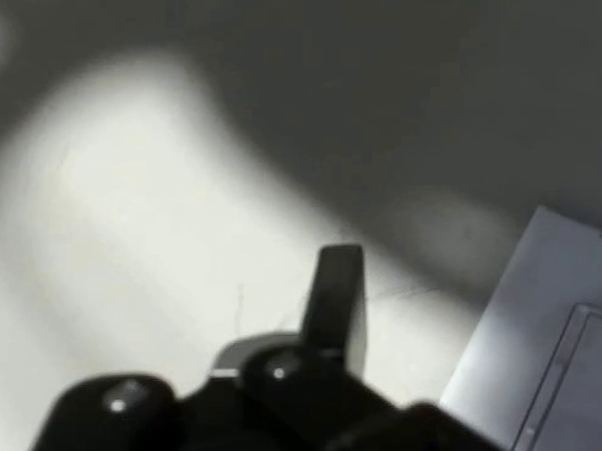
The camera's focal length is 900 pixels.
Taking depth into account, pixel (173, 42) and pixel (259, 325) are 5 in apart.
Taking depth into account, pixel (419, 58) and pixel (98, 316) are 6 in apart.
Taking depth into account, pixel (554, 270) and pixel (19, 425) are 6 in apart.
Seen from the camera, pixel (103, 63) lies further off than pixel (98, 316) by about 2 in.
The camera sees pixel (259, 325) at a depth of 11 in.
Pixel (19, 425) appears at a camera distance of 10 in.
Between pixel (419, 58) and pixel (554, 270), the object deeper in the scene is pixel (419, 58).
